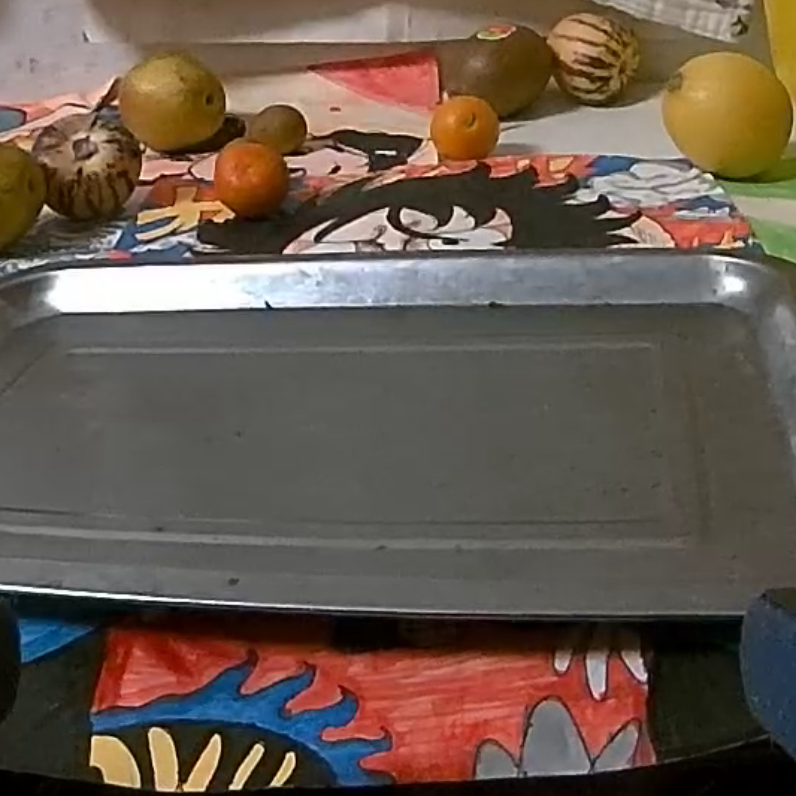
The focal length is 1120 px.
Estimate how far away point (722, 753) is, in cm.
19.2
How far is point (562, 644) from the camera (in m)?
0.230
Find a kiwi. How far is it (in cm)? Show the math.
Position in the image: (493, 63)
Endpoints: (439, 90), (553, 61)
Size in pixels = √((553 - 439)² + (90 - 61)²) = 118 px
Real size ≈ 6.5 cm
Distance from the camera = focal length × real size / size in pixels = 1120 × 6.5 / 118 = 61.7 cm
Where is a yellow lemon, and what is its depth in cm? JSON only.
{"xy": [726, 114], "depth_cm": 46.7}
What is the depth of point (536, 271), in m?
0.386
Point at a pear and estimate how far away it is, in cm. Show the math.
Position in the image: (172, 102)
Endpoints: (149, 56), (194, 147)
Size in pixels = √((194 - 149)² + (147 - 56)²) = 102 px
Real size ≈ 5.5 cm
Distance from the camera = focal length × real size / size in pixels = 1120 × 5.5 / 102 = 60.4 cm
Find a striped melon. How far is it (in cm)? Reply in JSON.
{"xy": [84, 170], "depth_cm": 49.0}
